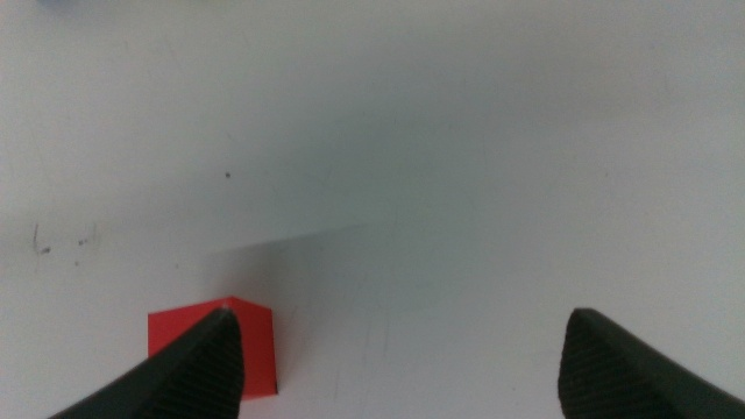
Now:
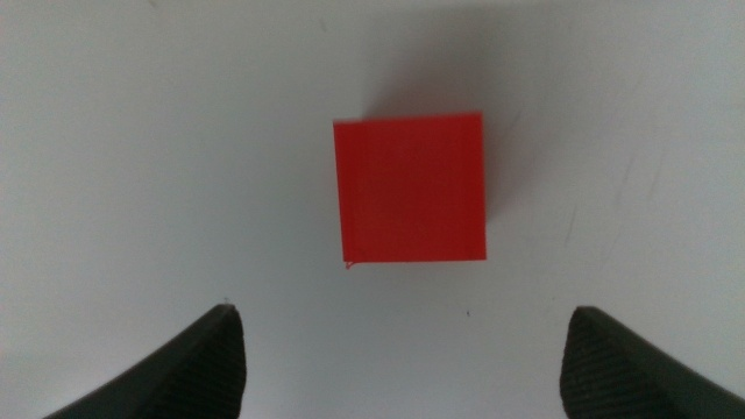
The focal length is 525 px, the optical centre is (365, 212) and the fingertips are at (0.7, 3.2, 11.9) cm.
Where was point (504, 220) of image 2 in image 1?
[292, 386]
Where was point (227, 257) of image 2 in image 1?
out of view
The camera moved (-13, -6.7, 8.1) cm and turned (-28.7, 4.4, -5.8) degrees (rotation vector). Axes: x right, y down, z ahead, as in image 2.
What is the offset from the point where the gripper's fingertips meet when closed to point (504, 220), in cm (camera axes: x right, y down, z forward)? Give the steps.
Match in image 1: (292, 386)
Lens distortion: small
Without the rotation = (292, 386) rotated by (28.7, -4.4, 5.8) degrees = (249, 107)
Shift in x = 249 − 504 = -255 px
Pixels from centre = 249 − 365 = -116 px
Depth = (focal length × move right − pixels from centre × move ahead) / shift = (525 × (-13) − (-116) × 8.1) / (-255) = (-6825 − (-939.6)) / (-255) = -5885.4 / (-255) = 23.1 cm
Right of the camera = (x − centre x) × depth / focal length = (504 − 365) × 23.1 / 525 = 6.1 cm
Down from the camera = (y − centre y) × depth / focal length = (220 − 212) × 23.1 / 525 = 0.4 cm
From the fingertips = (right, down, depth) − fingertips = (6.1, 0.4, 23.1) − (0.7, 3.2, 11.9) = (5.4, -2.8, 11.2) cm
Between the fingers? no
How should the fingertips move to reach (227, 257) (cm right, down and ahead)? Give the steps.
Match in image 1: out of view, so can't triangulate
Depth ≈ 24.3 cm
Right of the camera = (x − centre x) × depth / focal length = (227 − 365) × 24.3 / 525 = -6.4 cm
Down from the camera = (y − centre y) × depth / focal length = (257 − 212) × 24.3 / 525 = 2.1 cm
From the fingertips = (right, down, depth) − fingertips = (-6.4, 2.1, 24.3) − (0.7, 3.2, 11.9) = (-7.1, -1.1, 12.4) cm
Between the fingers? no
